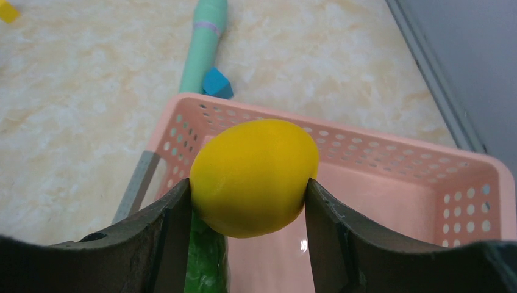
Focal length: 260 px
**Question:** The pink basket located at column 433, row 190: how far in front of the fingers, along the direction the hand points? Use a full sentence.
**Answer:** To be level with the pink basket located at column 433, row 190, the gripper must still advance 6.4 cm.

**Question:** Distance between end-effector fingertips and the yellow lemon located at column 255, row 164? Use a full sentence.
**Answer:** Measured at the fingertips, my distance to the yellow lemon located at column 255, row 164 is 3.1 cm.

**Question:** lateral offset of the pink basket located at column 433, row 190 from the gripper fingers? Use a full sentence.
**Answer:** The arm's lateral step to align the jaws with the pink basket located at column 433, row 190 is 19.0 cm to the right.

